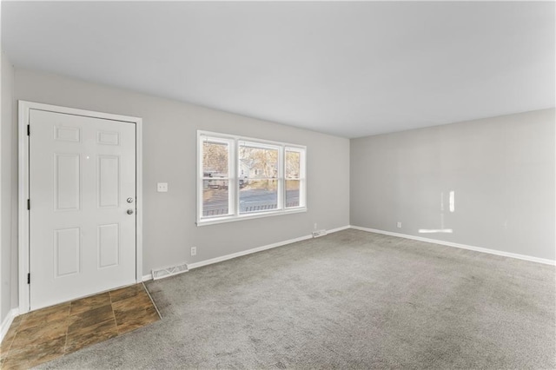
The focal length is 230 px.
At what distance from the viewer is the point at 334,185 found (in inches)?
241

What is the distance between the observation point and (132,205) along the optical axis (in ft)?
10.1

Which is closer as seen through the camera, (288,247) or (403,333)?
(403,333)

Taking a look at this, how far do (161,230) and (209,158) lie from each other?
4.39 feet

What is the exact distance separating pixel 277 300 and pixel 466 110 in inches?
169

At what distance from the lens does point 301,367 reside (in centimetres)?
172

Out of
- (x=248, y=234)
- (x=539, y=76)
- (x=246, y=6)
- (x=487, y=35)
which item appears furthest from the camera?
(x=248, y=234)

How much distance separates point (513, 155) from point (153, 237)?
6.14 metres

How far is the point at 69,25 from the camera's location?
178 centimetres

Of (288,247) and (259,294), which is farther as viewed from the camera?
(288,247)

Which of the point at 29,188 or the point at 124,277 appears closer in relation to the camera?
the point at 29,188

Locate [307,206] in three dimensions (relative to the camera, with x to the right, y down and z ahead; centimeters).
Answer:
(68, 49, 539)

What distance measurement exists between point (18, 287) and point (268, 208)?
347 cm

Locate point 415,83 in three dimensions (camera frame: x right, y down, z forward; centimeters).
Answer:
(169, -125, 286)

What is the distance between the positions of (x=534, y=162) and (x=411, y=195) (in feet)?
6.66

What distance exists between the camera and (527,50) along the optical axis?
212 centimetres

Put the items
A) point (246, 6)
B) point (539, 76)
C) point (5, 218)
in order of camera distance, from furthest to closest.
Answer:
1. point (539, 76)
2. point (5, 218)
3. point (246, 6)

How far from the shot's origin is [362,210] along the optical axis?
6.30 metres

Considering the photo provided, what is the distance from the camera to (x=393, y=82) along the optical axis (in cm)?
284

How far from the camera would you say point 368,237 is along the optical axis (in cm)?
551

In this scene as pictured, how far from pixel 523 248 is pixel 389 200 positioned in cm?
241

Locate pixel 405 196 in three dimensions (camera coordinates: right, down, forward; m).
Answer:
(3.02, 0.28, 5.51)

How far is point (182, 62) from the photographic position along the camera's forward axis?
7.63ft
